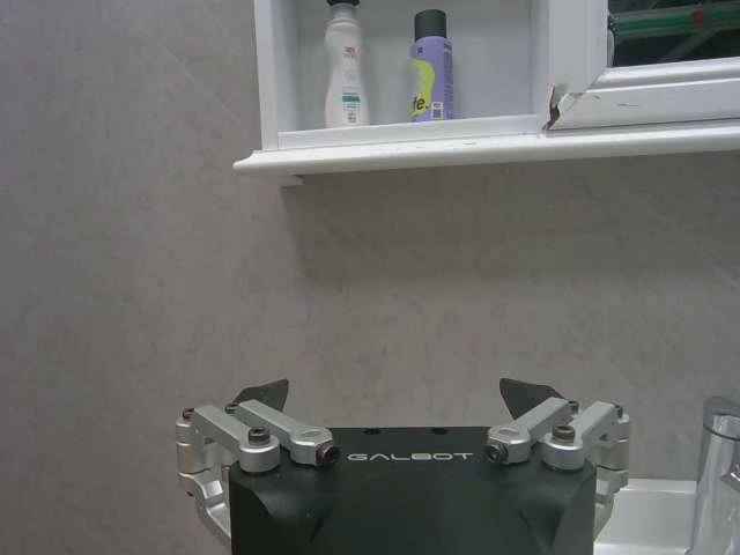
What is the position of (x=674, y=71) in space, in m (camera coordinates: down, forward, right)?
(-0.184, 0.390, 0.262)

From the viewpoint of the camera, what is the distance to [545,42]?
16.69 inches

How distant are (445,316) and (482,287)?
0.182 ft

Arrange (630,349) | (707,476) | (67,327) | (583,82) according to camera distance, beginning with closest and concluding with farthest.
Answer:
(583,82) → (707,476) → (630,349) → (67,327)

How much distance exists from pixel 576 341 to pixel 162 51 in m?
0.617

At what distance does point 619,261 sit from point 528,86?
22.3 centimetres

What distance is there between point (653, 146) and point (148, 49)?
58.3cm

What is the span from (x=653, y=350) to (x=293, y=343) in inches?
16.80

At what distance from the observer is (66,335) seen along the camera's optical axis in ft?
2.054

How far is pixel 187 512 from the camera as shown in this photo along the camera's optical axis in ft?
2.081

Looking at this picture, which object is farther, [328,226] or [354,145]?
[328,226]

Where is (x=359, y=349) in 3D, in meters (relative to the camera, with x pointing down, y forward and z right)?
(0.083, 0.563, -0.017)

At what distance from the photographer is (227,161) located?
0.566 meters

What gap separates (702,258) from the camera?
49.8 cm

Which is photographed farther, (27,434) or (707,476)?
(27,434)

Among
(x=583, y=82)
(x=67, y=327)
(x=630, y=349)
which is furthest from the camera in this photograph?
(x=67, y=327)

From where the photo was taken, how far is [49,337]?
0.631 m

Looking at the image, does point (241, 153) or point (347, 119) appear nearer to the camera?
point (347, 119)

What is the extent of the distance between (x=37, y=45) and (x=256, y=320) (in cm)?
45.8

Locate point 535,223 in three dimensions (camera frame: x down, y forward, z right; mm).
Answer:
(-68, 519, 187)

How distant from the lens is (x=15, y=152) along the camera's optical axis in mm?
603

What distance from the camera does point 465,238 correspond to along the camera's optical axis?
1.744 feet

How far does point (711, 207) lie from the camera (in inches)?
19.35
